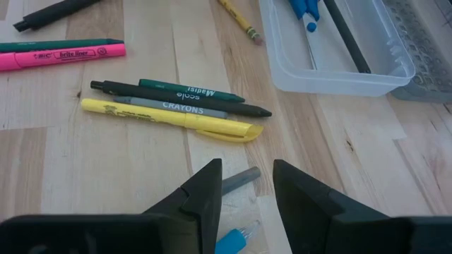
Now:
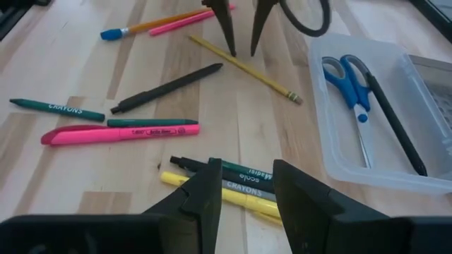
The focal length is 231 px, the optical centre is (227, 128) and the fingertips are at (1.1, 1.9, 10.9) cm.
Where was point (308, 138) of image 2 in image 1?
[254, 52]
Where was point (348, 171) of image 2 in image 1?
[294, 76]
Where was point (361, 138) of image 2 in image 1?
[310, 47]
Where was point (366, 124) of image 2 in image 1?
[315, 33]
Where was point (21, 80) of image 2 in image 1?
out of view
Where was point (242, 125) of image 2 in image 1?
[178, 42]
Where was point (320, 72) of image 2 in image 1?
out of view
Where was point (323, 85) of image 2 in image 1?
out of view
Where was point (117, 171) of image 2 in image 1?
[23, 105]
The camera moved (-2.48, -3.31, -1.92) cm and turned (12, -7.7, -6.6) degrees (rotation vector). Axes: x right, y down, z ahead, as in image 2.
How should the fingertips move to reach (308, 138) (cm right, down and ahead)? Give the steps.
Same point in image 1: (254, 52)
Lens distortion: small
With the camera's turn undone = (254, 52) rotated by (-12, 7.7, 6.6) degrees = (290, 107)
Parallax in y = 107 - 138 = -31 px
Pixels from centre = 107 - 128 = -21 px
Depth = (focal length * move down - pixels from centre * move ahead) / parallax = (231 * (-3.31) - (-21) * (-1.92)) / (-31) = (-764.61 - 40.32) / (-31) = -804.93 / (-31) = 26.0 cm
Right of the camera = (x - centre x) * depth / focal length = (308 - 227) * 26.0 / 231 = 9.1 cm
Down from the camera = (y - centre y) * depth / focal length = (138 - 128) * 26.0 / 231 = 1.1 cm
Offset = (right, down, depth) - fingertips = (9.1, 1.1, 26.0) - (1.1, 1.9, 10.9) = (8.0, -0.8, 15.1) cm
Between the fingers? no
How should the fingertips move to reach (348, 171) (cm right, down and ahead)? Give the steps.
Same point in image 1: (294, 76)
Lens distortion: small
With the camera's turn undone = (294, 76) rotated by (-12, 7.7, 6.6) degrees = (330, 134)
Parallax in y = 134 - 171 = -37 px
Pixels from centre = 134 - 128 = 6 px
Depth = (focal length * move down - pixels from centre * move ahead) / parallax = (231 * (-3.31) - 6 * (-1.92)) / (-37) = (-764.61 - (-11.52)) / (-37) = -753.09 / (-37) = 20.4 cm
Right of the camera = (x - centre x) * depth / focal length = (348 - 227) * 20.4 / 231 = 10.7 cm
Down from the camera = (y - centre y) * depth / focal length = (171 - 128) * 20.4 / 231 = 3.8 cm
Offset = (right, down, depth) - fingertips = (10.7, 3.8, 20.4) - (1.1, 1.9, 10.9) = (9.6, 1.9, 9.5) cm
Between the fingers? no
